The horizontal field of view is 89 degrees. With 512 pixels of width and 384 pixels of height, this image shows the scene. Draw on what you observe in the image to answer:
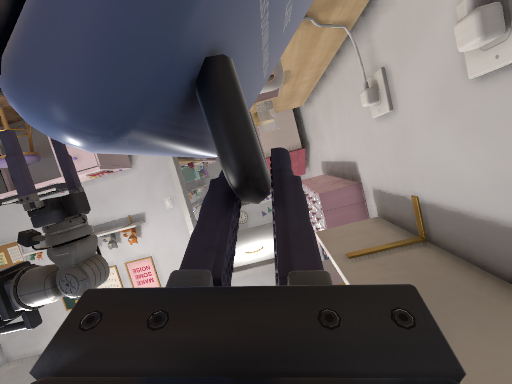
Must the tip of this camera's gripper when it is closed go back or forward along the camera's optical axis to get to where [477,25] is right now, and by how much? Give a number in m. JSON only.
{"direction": "forward", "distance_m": 0.078}

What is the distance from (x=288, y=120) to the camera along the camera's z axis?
1.509 metres

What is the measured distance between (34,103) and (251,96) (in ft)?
0.487

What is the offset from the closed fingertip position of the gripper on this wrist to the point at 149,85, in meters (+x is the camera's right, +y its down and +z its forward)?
(-0.028, -0.007, -0.102)

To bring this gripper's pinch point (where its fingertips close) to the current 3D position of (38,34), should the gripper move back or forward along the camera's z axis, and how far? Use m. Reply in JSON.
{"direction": "back", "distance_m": 0.113}

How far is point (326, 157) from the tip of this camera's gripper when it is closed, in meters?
1.061

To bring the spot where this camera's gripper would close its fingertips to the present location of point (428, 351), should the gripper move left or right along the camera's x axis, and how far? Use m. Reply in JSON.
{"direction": "right", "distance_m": 0.031}

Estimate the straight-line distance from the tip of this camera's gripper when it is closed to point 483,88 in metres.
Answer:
0.304

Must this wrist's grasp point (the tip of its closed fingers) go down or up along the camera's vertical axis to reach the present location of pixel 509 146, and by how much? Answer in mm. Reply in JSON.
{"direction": "up", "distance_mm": 29}

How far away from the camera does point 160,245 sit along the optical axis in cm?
269.1

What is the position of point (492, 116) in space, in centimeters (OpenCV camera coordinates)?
(26.7, -8.5, 29.3)

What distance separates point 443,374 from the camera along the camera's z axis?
4.5 centimetres

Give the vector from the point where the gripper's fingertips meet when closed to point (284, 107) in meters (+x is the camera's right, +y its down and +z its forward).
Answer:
(0.134, -0.381, 1.067)

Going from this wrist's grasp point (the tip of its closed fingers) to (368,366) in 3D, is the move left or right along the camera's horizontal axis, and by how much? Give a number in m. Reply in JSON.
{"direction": "right", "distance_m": 0.019}

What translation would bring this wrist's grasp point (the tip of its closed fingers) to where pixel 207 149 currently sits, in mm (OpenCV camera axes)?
(-31, -6, -7)

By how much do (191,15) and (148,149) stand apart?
4.3cm

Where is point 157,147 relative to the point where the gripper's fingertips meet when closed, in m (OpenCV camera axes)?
(-0.036, 0.004, -0.074)

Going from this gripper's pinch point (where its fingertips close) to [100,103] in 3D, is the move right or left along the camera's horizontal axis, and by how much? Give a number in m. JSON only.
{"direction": "left", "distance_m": 0.037}

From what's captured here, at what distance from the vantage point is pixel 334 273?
1195mm
